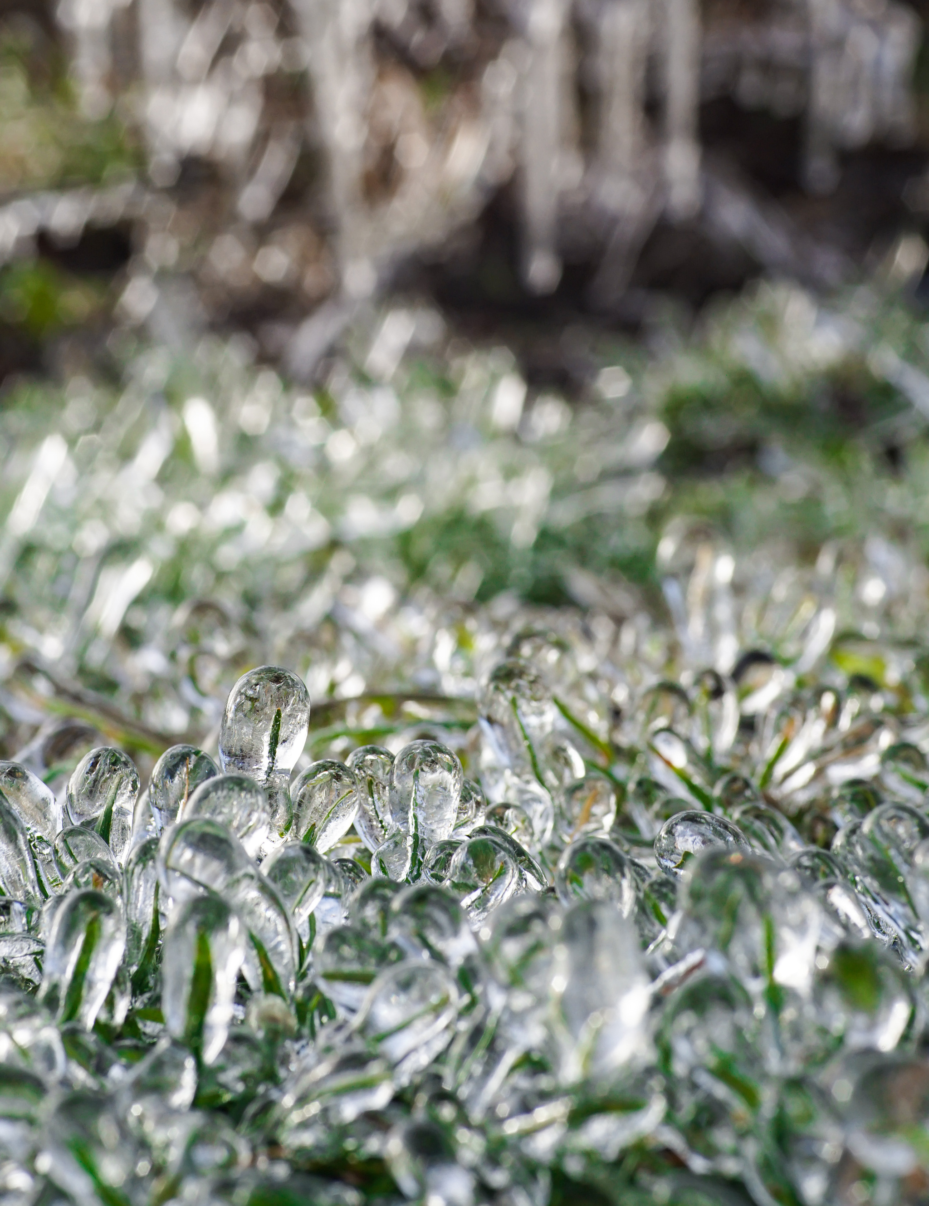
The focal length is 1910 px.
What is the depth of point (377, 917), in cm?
32.1
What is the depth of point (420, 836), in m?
0.372
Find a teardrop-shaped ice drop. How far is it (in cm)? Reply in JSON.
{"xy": [201, 973], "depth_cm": 30.2}
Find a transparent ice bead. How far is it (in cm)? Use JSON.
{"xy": [599, 992], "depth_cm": 27.1}
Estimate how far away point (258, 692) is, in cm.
38.6
